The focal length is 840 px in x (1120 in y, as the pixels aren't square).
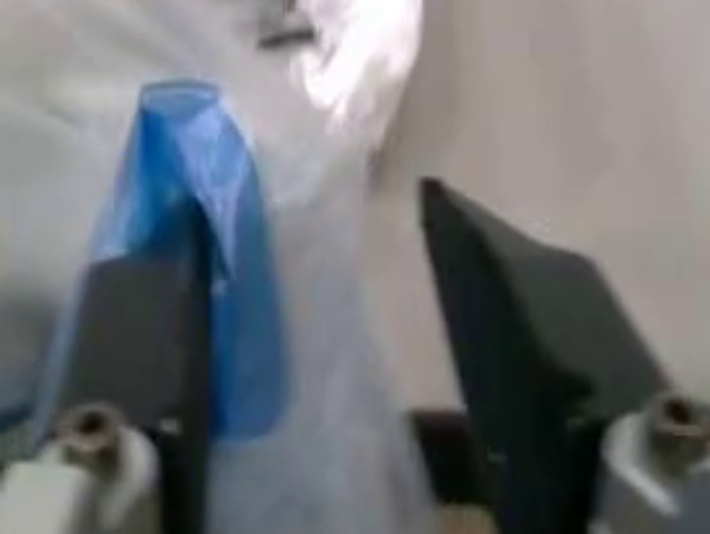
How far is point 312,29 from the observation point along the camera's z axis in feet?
1.299

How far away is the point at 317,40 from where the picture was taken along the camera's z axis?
39.8 centimetres

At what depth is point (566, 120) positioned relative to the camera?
459 mm

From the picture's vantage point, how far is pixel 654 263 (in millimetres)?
478

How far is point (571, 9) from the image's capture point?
0.440 metres

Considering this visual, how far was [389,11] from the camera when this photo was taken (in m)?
0.407

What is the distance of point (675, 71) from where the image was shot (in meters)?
0.448

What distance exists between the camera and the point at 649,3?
1.435 feet
